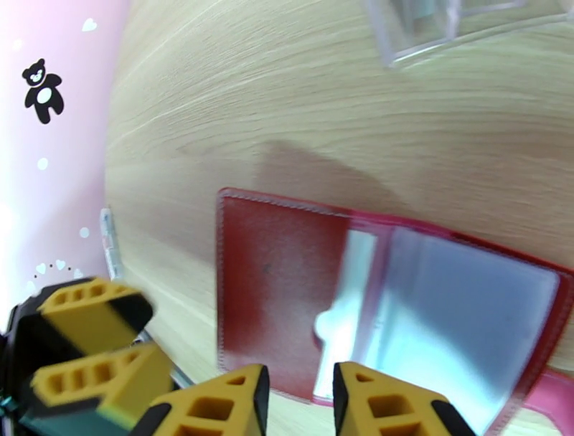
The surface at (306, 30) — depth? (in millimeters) 136mm.
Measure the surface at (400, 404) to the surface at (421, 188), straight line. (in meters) 0.079m.
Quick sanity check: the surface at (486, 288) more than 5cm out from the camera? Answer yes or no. Yes.
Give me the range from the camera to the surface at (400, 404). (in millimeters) 65mm.
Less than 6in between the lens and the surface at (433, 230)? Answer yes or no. Yes.
